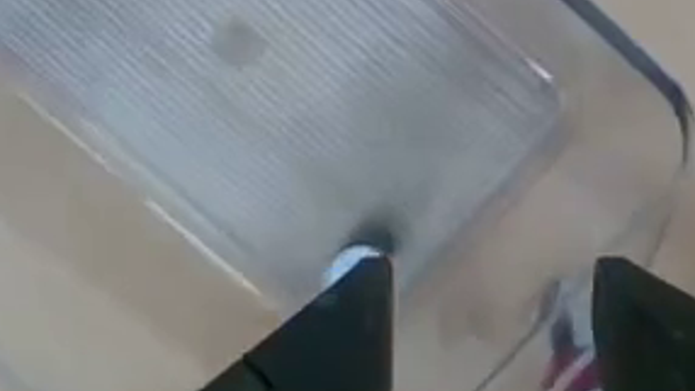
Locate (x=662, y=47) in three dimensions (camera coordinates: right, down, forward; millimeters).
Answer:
(102, -48, 243)

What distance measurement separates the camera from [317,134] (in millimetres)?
277

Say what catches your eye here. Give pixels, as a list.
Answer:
- small white-capped bottle [358,256]

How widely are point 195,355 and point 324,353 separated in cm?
24.0

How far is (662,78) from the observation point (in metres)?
0.246

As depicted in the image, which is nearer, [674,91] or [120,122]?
[674,91]

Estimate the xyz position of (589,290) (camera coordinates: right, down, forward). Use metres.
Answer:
(0.085, 0.033, 0.272)

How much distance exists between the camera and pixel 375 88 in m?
0.270

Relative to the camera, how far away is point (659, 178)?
257mm

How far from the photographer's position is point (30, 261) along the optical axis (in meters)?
0.309

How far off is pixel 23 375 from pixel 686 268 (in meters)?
0.251

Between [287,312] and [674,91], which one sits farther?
[287,312]

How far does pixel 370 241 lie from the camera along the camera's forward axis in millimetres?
282

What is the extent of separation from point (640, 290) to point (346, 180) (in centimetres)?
19.5

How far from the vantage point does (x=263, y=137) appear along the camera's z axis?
281mm

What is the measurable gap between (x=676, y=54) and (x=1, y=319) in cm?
26.4

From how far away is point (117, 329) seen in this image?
0.308 metres

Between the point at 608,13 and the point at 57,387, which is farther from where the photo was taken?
the point at 57,387
